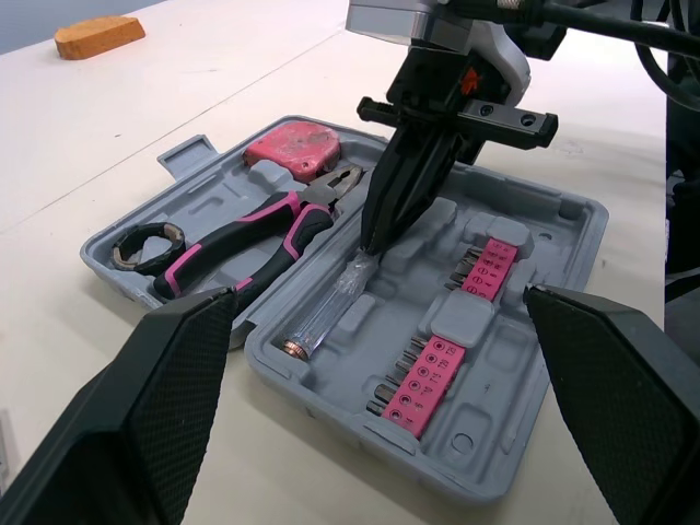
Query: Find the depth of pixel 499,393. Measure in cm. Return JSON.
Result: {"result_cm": 17.0}
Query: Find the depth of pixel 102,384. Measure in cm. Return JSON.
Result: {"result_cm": 6.1}
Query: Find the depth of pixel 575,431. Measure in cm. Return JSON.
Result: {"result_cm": 8.3}
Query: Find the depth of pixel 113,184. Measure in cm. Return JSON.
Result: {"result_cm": 31.9}
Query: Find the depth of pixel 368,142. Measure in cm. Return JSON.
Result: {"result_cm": 31.5}
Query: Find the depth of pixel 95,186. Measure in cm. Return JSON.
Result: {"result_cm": 31.8}
